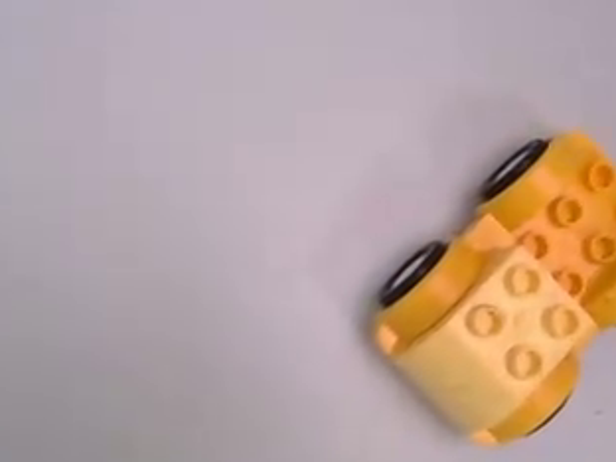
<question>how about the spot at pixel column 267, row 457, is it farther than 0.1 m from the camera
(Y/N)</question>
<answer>Y</answer>
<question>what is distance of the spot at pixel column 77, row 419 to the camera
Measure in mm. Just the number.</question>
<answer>233</answer>
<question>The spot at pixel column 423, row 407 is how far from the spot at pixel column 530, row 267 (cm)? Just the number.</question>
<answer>6.2</answer>
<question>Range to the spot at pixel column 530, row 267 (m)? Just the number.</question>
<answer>0.214</answer>
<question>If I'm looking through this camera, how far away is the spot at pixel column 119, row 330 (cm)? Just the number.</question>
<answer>23.8</answer>
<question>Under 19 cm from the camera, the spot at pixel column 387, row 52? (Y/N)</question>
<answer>N</answer>
